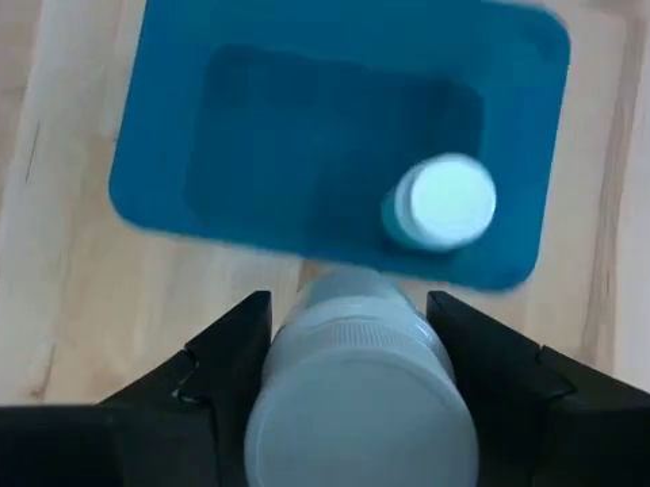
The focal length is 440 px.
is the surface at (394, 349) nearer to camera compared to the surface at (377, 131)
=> yes
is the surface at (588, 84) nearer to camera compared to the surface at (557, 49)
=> no
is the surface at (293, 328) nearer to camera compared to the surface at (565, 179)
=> yes
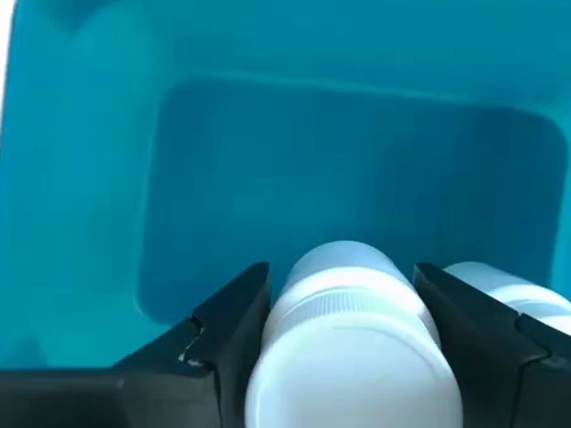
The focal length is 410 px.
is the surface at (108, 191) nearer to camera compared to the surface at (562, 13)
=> no
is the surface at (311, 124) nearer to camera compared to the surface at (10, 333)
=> no
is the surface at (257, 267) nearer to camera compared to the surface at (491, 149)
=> yes
